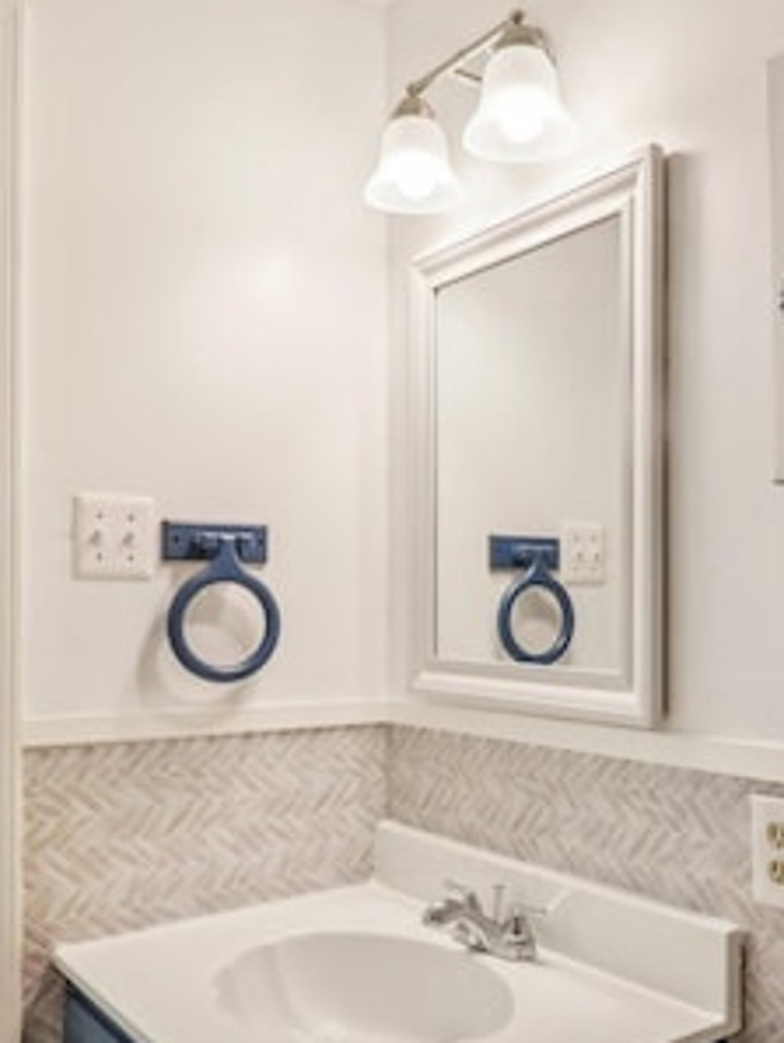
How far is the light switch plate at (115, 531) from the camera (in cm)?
148.3
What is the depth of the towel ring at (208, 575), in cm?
155.4
